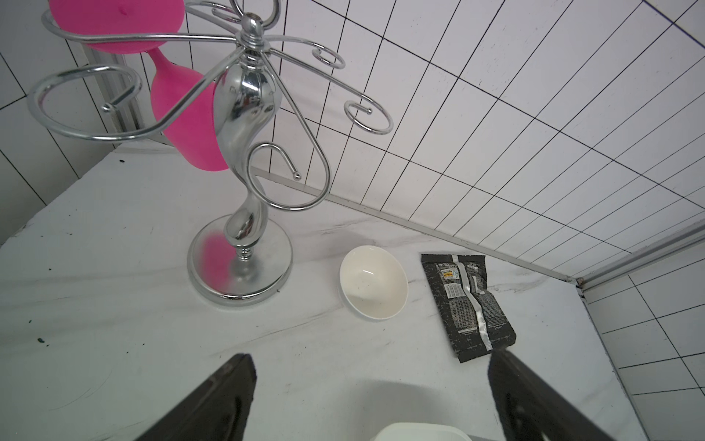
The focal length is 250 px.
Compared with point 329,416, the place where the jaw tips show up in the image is higher.
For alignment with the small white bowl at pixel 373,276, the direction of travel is right.
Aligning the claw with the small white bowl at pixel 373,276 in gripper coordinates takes 1 centimeter to the right and 19 centimeters down.
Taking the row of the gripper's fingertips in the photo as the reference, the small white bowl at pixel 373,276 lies above it.
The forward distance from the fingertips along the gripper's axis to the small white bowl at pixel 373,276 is 29 centimeters.
